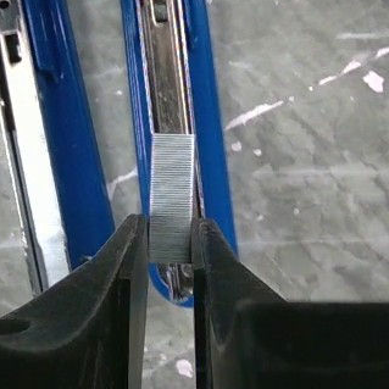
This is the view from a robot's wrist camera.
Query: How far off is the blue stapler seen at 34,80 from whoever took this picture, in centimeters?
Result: It's roughly 18.8 centimeters from the lens.
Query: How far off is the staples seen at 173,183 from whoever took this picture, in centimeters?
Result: It's roughly 15.1 centimeters from the lens.
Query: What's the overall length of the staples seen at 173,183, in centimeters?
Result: Around 3.7 centimeters long.
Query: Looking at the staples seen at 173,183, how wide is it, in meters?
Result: Looks like 0.012 meters.
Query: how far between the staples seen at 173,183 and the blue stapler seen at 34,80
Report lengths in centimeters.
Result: Close to 7.3 centimeters.
